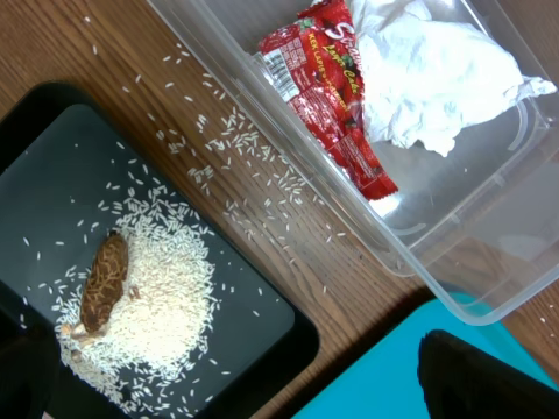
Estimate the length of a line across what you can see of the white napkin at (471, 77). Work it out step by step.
Physical span ≈ 11.1 cm
Edge pixels: (363, 77), (537, 77)
Span in the image = 537 - 363 = 174 px
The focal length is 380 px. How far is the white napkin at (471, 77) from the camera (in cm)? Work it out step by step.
Depth = focal length × physical span / span in the image = 380 × 11.1 / 174 = 24.2 cm
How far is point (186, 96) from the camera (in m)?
0.282
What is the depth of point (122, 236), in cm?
29.2
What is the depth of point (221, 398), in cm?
32.2
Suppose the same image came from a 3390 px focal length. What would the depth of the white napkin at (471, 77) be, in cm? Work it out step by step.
Depth = focal length × physical span / span in the image = 3390 × 11.1 / 174 = 216.3 cm
